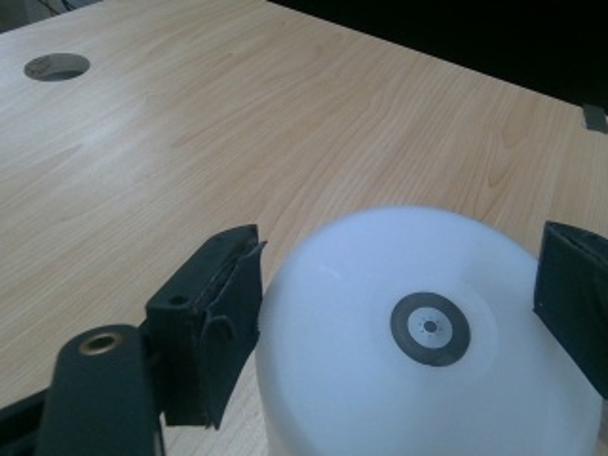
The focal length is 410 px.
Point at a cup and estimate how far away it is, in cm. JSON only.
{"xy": [428, 361], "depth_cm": 9.1}
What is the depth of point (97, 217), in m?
0.253
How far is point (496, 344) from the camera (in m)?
0.096
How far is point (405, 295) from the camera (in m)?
0.102
